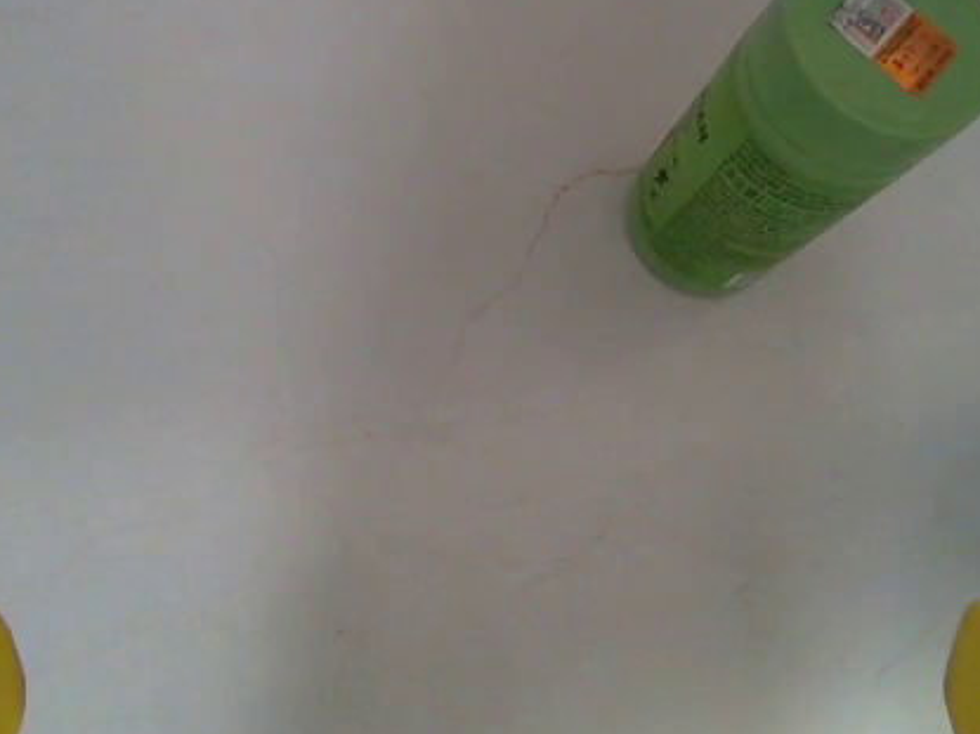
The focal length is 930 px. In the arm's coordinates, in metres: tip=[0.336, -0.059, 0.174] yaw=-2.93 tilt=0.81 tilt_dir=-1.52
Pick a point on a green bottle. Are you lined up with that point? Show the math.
Green bottle: pixel (867, 67)
Where the gripper would land if lowered vertically: (383, 649)
Offset right in the picture: about 0.089 m
Offset up in the picture: about 0.110 m
Picture right, in the arm's axes = (cos(yaw), sin(yaw)) = (cos(-2.93), sin(-2.93)) = (-0.978, -0.210)
Picture up, in the arm's axes = (-sin(yaw), cos(yaw)) = (0.210, -0.978)
Move = offset right * picture right + offset up * picture up = 0.089 * (-0.978, -0.210) + 0.110 * (0.210, -0.978) = (-0.064, -0.126) m
Goal = tip + move = (0.336, -0.059) + (-0.064, -0.126) = (0.272, -0.185) m
Length of the move = sqrt((-0.064)^2 + (-0.126)^2) = 0.141 m
Lined up (within 0.02 m)? 0.141 >= 0.02, so no
